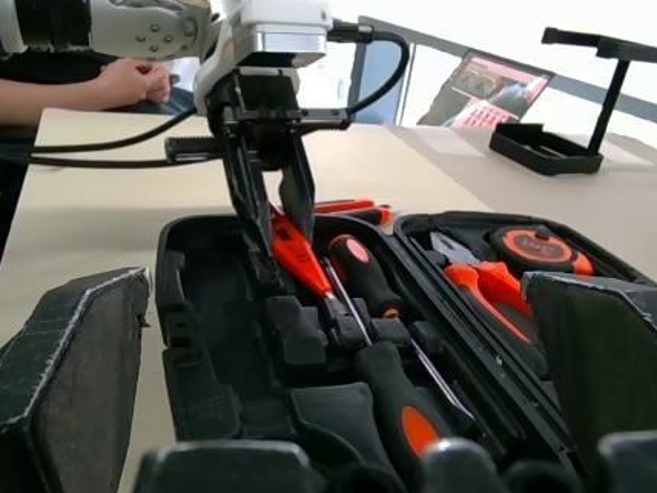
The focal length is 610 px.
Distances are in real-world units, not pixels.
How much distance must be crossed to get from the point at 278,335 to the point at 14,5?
0.224 meters

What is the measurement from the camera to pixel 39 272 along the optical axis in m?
0.344

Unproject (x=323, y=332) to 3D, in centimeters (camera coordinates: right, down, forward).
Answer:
(-0.2, 4.2, 29.9)

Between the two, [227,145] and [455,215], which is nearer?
[227,145]

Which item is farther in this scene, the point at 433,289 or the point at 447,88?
the point at 447,88

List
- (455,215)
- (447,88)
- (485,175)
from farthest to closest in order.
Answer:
1. (447,88)
2. (485,175)
3. (455,215)

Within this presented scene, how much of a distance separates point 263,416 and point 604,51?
0.620 meters

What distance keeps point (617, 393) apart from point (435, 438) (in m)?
0.170

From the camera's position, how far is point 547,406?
0.257 meters

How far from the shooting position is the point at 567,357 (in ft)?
0.296

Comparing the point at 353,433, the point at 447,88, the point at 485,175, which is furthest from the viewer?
the point at 447,88

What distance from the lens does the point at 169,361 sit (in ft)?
0.815

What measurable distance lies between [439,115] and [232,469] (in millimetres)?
1196

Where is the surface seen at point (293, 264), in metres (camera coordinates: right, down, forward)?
(-0.019, 0.010, 0.333)

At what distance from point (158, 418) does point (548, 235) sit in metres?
0.294

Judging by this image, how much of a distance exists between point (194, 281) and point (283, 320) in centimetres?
6.7

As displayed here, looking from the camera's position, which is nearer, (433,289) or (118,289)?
(118,289)

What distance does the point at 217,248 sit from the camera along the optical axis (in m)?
0.369

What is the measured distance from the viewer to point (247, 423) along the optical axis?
239 mm

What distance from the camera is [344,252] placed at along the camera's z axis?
365 millimetres

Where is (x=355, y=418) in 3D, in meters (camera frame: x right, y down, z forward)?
(0.011, 0.067, 0.239)

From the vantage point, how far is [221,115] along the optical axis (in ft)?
1.092

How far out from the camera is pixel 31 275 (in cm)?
33.9
